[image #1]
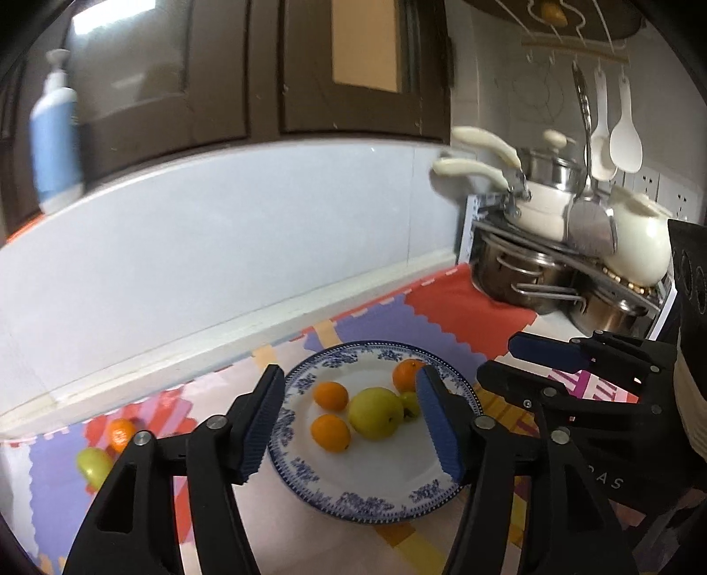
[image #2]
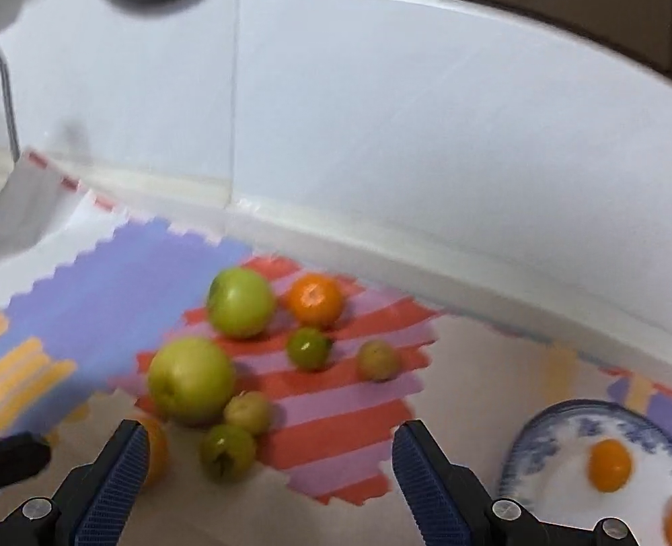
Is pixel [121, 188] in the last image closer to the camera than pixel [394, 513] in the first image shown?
no

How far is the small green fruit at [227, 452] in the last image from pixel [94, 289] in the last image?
0.212 m

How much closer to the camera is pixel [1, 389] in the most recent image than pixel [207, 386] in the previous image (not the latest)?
0.080 m

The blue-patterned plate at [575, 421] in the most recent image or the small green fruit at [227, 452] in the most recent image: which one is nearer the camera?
the small green fruit

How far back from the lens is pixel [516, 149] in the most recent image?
0.274 m

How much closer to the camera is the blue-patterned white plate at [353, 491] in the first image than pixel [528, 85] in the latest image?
0.062 m

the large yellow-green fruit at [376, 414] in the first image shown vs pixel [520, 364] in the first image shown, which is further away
pixel [520, 364] in the first image shown

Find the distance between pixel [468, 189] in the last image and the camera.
0.303 m

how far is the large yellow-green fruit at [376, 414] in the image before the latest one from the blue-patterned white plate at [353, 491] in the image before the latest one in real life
0.072 m

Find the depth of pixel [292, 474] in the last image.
0.200 m

